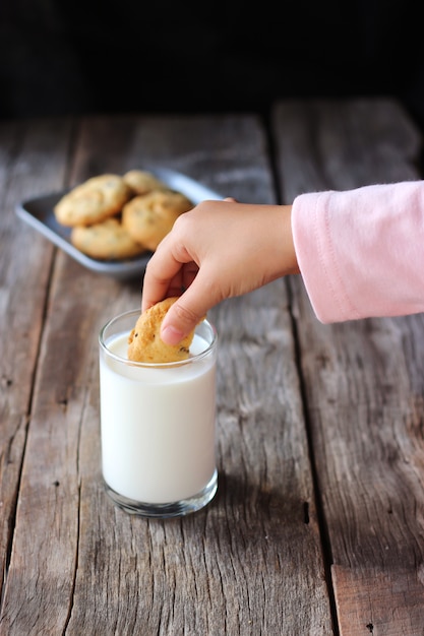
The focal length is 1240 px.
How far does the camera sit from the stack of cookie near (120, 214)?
Depth: 94.5 cm.
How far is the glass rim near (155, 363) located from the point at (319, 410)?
~15.0 cm
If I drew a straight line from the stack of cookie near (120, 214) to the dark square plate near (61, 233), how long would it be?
About 5.2 cm apart.
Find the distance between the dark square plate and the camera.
Maybe 96.4 cm.
